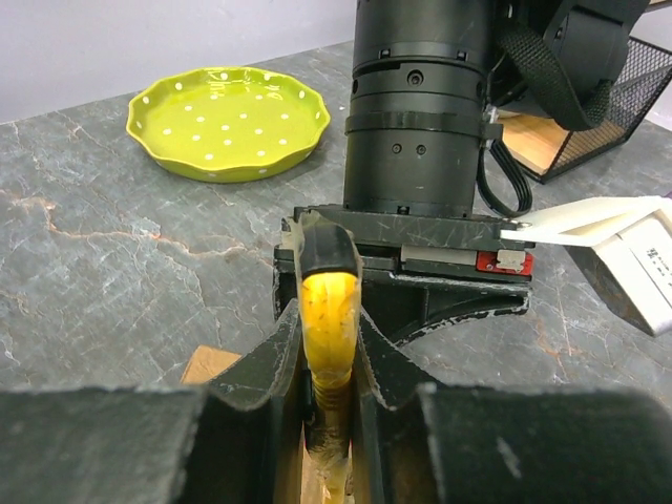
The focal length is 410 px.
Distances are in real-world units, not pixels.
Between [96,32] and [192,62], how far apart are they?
0.378ft

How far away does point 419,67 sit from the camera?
15.0 cm

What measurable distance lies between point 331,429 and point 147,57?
21.65 inches

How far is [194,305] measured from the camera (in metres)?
0.282

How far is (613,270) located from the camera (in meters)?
0.143

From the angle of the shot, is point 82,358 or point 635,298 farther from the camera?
point 82,358

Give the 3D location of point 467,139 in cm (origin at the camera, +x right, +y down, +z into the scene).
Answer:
(5.2, -4.4, 15.9)

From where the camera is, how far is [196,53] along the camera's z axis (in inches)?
21.20

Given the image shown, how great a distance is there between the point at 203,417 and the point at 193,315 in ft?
0.818

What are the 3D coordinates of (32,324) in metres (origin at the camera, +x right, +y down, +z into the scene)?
(-0.195, 0.046, 0.262)

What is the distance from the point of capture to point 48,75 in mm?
459

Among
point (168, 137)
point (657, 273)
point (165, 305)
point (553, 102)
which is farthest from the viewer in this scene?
point (168, 137)

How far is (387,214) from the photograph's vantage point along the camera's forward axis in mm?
151

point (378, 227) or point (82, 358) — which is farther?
point (82, 358)

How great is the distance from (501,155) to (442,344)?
0.136 metres

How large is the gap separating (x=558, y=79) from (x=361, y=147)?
86 mm

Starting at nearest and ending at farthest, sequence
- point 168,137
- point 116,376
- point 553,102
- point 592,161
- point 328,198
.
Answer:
point 553,102 → point 116,376 → point 328,198 → point 168,137 → point 592,161

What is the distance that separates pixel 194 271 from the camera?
0.301 meters

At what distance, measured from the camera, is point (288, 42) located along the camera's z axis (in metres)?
0.600

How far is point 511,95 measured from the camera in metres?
0.183

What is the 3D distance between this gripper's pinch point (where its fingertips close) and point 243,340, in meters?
0.136

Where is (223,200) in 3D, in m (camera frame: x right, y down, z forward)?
(-0.096, -0.046, 0.355)

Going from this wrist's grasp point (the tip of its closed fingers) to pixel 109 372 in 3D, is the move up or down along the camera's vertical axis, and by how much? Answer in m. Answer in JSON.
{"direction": "down", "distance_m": 0.051}

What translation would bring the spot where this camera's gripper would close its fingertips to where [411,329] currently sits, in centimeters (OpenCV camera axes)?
(3.3, 1.0, 1.7)

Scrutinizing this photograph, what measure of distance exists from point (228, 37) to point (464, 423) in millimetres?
617

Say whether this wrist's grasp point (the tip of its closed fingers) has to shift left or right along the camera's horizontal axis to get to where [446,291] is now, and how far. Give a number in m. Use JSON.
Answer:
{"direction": "right", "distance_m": 0.046}

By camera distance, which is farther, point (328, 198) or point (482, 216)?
point (328, 198)
